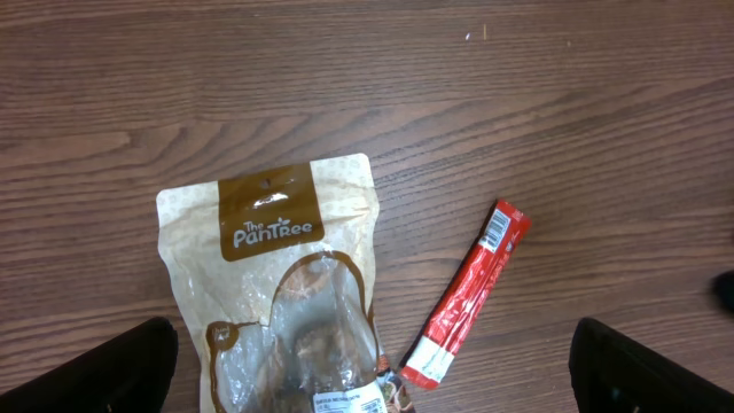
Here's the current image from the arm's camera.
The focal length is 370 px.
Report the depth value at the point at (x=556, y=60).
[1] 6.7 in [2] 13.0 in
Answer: 2
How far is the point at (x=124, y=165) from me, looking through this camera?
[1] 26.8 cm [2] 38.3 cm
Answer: 1
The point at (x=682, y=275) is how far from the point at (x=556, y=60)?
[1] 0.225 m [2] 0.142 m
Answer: 1
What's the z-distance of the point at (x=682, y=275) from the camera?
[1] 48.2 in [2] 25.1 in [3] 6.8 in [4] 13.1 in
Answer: 4
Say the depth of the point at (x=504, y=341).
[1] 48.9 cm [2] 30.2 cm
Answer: 2
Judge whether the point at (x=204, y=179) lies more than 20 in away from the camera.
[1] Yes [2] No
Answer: 2
